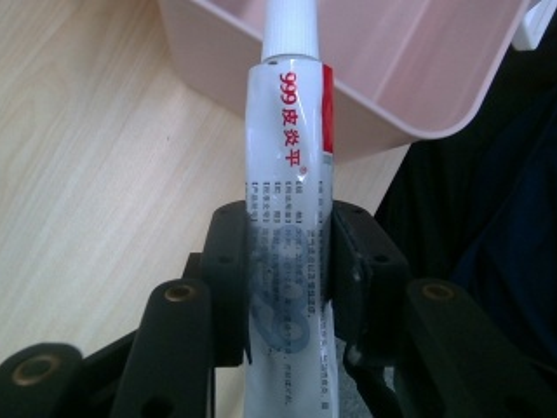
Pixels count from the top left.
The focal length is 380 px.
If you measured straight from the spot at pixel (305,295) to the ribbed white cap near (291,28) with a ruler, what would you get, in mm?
Somewhere around 68 millimetres.
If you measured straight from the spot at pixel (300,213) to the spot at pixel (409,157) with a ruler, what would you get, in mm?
Somewhere around 320 millimetres.
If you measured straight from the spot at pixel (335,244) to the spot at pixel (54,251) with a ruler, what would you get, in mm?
Somewhere around 225 millimetres.
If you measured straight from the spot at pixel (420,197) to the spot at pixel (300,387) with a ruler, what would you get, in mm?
Somewhere around 328 millimetres.
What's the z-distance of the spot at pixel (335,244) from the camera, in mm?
97 millimetres, roughly.
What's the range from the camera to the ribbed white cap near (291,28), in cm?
Depth: 9.7 centimetres.
